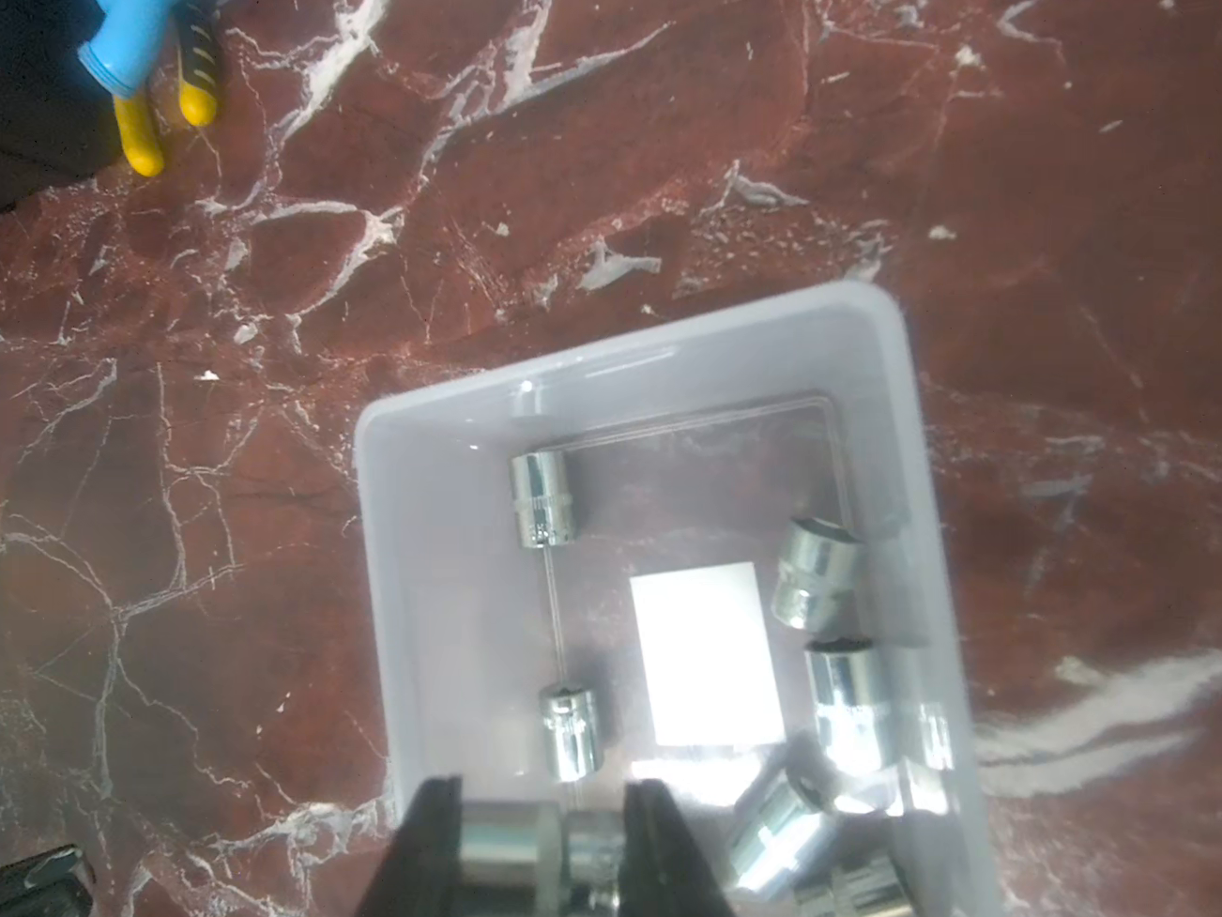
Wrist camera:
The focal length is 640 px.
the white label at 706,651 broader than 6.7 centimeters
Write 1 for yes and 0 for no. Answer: 0
